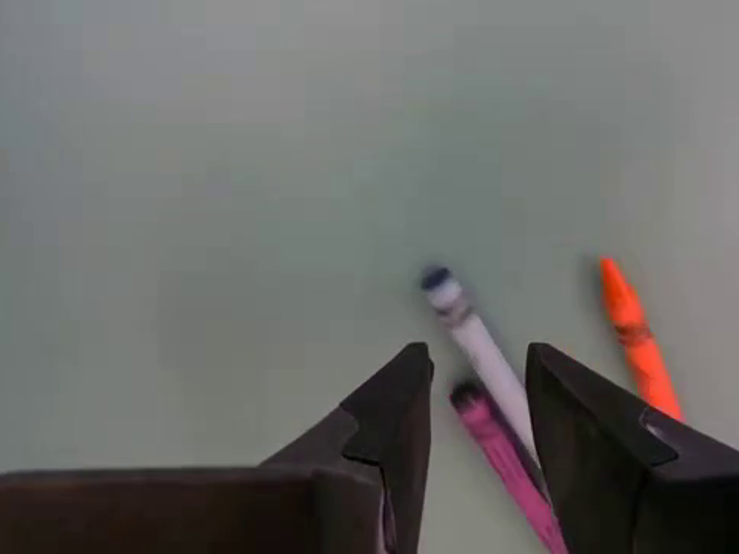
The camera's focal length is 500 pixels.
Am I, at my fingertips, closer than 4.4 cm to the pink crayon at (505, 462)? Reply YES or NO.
YES
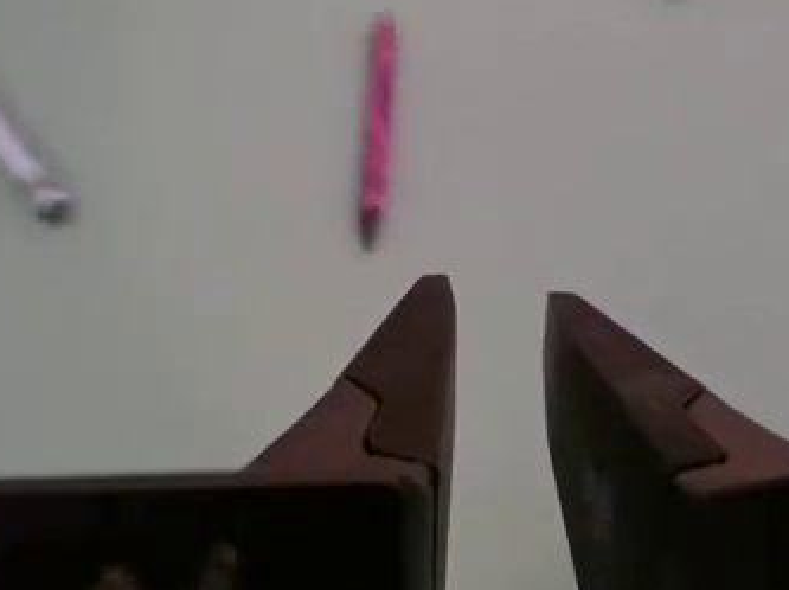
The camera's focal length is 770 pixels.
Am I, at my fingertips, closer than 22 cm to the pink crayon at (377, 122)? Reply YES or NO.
YES
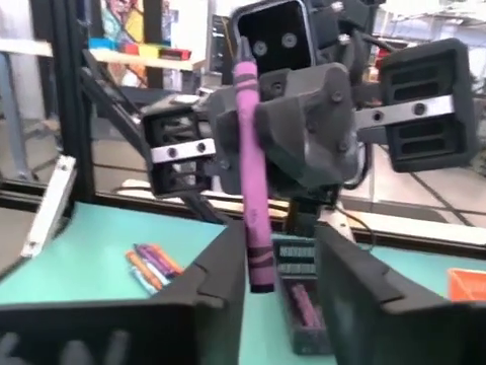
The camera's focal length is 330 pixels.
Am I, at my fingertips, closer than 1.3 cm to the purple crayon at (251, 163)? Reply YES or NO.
NO
